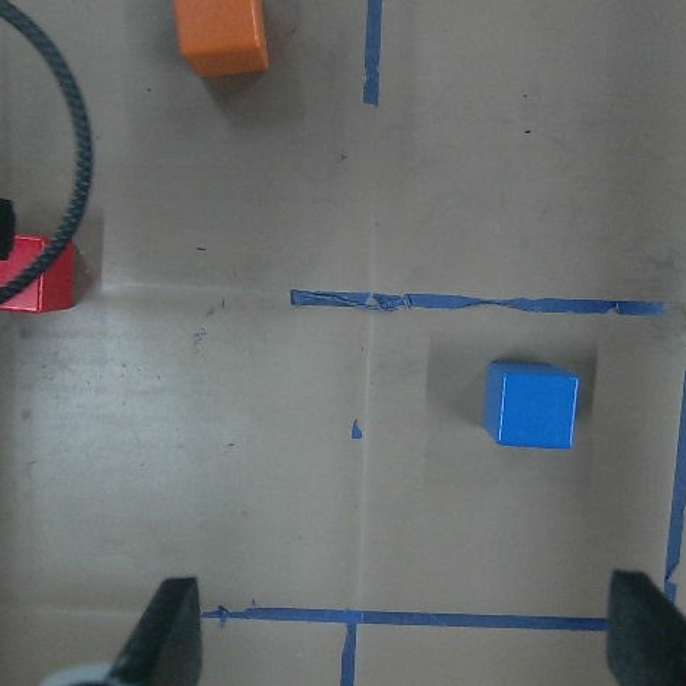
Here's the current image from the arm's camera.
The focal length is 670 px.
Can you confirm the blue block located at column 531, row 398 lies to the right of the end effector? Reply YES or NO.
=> YES
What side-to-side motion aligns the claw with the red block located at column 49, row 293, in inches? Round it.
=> left 8 inches
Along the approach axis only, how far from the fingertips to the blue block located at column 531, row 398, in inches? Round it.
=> 11 inches
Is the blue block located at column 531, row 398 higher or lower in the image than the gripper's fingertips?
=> higher
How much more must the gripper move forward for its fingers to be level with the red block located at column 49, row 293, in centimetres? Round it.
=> 29 centimetres
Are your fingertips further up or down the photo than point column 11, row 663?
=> up
